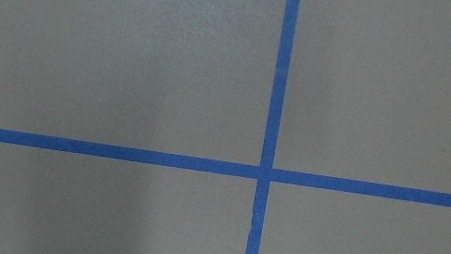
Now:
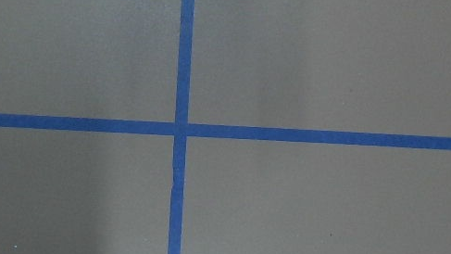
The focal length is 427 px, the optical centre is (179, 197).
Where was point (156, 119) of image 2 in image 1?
[241, 161]
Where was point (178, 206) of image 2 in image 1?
[253, 250]
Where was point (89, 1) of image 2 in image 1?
[186, 38]
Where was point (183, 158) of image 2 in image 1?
[264, 203]
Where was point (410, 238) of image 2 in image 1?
out of view
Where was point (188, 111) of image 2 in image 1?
[274, 156]
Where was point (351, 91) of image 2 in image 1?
[442, 150]
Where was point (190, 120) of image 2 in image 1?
[275, 166]
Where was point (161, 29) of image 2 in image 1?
[255, 71]
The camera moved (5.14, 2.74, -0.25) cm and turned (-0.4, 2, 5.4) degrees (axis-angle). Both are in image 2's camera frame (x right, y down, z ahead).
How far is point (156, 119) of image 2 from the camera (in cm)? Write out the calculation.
Match in image 1: (241, 161)
Lens distortion: small
With the camera's turn undone = (241, 161) rotated by (0.4, -2, -5.4) degrees = (222, 153)
Disparity in x = 222 - 156 = 66 px
Pixels from centre = 222 - 179 = 43 px
Depth = (focal length * move right - pixels from centre * move ahead) / disparity = (427 * 5.14 - 43 * (-0.25)) / 66 = (2194.78 - (-10.75)) / 66 = 2205.53 / 66 = 33.4 cm
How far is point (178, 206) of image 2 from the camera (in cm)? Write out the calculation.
Match in image 1: (253, 250)
Lens distortion: small
With the camera's turn undone = (253, 250) rotated by (0.4, -2, -5.4) degrees = (242, 240)
Disparity in x = 242 - 178 = 64 px
Pixels from centre = 242 - 179 = 63 px
Depth = (focal length * move right - pixels from centre * move ahead) / disparity = (427 * 5.14 - 63 * (-0.25)) / 64 = (2194.78 - (-15.75)) / 64 = 2210.53 / 64 = 34.5 cm
